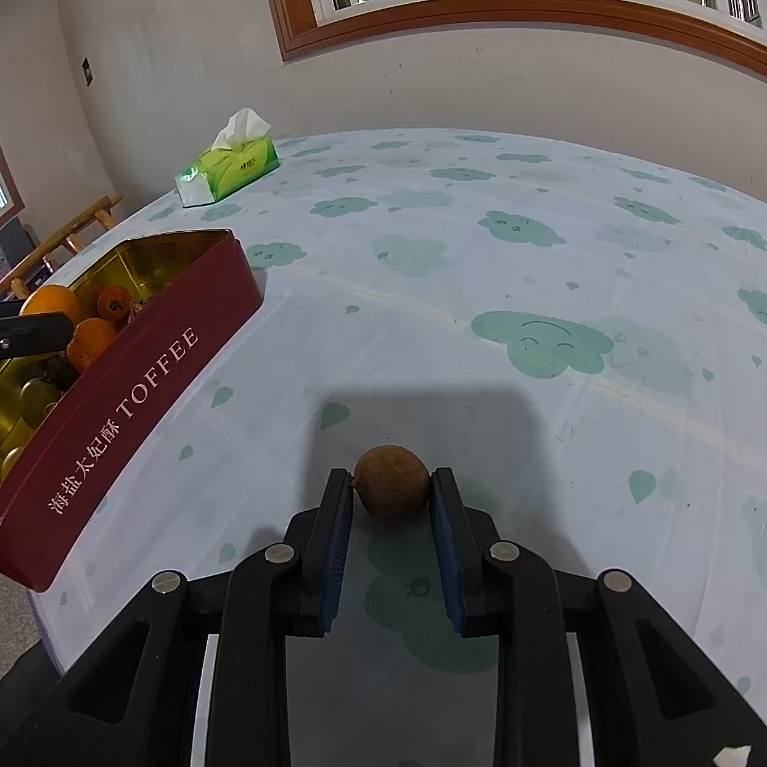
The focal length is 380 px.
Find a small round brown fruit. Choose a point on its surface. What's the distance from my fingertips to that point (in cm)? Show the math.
Where the fingertips would meet: at (394, 490), depth ≈ 12.9 cm
Small round brown fruit: at (392, 480), depth ≈ 11.2 cm
Ahead = object depth − fingertip depth = 11.2 − 12.9 = -1.7 cm
Right of the fingertips ≈ -0.1 cm
Down from the fingertips ≈ -0.8 cm
Straight-line distance = √(ahead² + right² + down²) = √((-1.7)² + (-0.1)² + (-0.8)²) = 1.9 cm
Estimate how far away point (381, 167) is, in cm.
39.0
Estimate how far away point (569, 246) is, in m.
0.22
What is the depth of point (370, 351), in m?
0.18
